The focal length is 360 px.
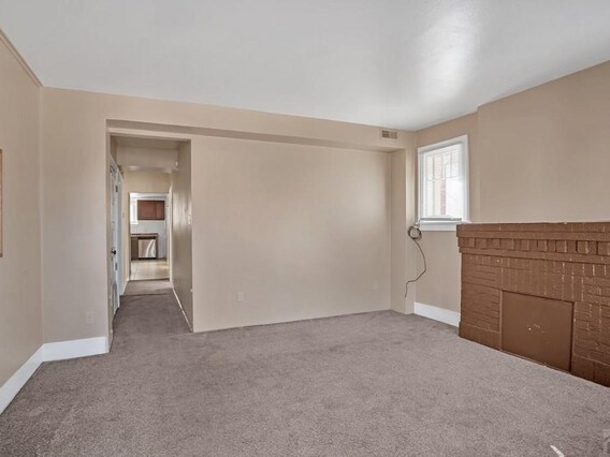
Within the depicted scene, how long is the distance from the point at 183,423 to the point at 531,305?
10.4 feet

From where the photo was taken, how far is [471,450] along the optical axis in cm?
203

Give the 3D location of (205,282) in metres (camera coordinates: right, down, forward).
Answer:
(-1.19, 0.65, 4.34)

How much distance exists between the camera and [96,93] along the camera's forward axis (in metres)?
3.54

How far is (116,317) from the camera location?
16.5 ft

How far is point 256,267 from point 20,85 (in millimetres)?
2890

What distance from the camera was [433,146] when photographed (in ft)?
16.1

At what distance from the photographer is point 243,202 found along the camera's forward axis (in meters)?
4.54

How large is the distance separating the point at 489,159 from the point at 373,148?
1.58m

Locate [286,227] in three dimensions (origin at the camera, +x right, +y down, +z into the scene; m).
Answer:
(-0.25, -0.01, 4.79)

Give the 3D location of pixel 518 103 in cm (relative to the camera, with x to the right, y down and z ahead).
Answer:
(217, -127, 373)

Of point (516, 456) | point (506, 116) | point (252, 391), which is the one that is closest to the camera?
point (516, 456)

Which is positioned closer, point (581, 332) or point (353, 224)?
point (581, 332)

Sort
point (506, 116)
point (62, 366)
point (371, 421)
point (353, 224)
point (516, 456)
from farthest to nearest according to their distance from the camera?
1. point (353, 224)
2. point (506, 116)
3. point (62, 366)
4. point (371, 421)
5. point (516, 456)

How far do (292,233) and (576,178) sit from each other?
3.05 metres

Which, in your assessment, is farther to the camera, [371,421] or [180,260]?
[180,260]

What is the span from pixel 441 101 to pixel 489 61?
38.1 inches

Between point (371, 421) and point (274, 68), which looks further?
point (274, 68)

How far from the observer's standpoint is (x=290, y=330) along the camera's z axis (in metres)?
4.37

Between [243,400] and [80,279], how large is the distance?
6.89 feet

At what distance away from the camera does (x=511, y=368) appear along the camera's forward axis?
3208mm

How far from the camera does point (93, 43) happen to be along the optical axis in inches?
103

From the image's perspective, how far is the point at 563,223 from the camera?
3.20m
